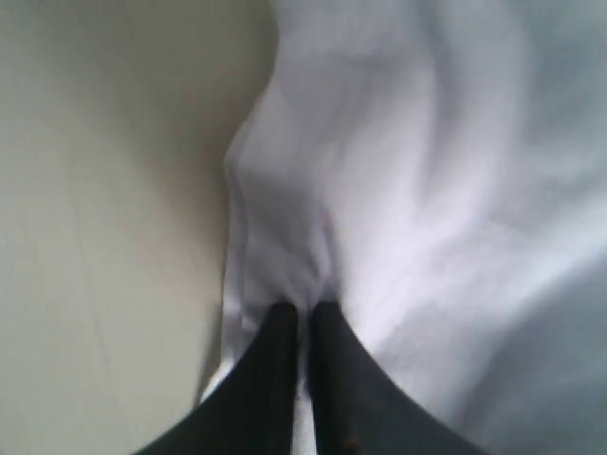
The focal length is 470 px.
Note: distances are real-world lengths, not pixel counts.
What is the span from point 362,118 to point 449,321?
0.204ft

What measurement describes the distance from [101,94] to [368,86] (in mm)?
61

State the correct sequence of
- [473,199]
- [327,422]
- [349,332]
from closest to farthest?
[327,422] → [349,332] → [473,199]

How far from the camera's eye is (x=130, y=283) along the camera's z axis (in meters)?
0.116

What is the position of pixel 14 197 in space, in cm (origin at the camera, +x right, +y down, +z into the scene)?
(-6.7, -0.3, 11.0)

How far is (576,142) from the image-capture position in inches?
4.68

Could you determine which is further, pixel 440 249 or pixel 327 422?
pixel 440 249

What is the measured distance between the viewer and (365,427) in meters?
0.067

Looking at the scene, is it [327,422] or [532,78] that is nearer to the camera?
[327,422]

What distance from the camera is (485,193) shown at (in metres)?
0.121

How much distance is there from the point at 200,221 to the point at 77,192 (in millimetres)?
29

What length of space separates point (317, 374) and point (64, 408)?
7.5 cm

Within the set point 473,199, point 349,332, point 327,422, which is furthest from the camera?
point 473,199

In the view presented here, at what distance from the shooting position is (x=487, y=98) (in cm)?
11.4

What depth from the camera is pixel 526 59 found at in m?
0.114

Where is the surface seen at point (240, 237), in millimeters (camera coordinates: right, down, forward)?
(-15, 7, 116)

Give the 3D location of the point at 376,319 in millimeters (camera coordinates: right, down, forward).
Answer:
(20, 29, 124)

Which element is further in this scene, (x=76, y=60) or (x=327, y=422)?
(x=76, y=60)

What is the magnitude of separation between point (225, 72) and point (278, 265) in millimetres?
48

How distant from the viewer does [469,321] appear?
5.15 inches

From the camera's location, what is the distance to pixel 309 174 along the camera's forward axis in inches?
4.38

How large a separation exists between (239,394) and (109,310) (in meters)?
0.056

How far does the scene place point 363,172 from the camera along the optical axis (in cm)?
11.3
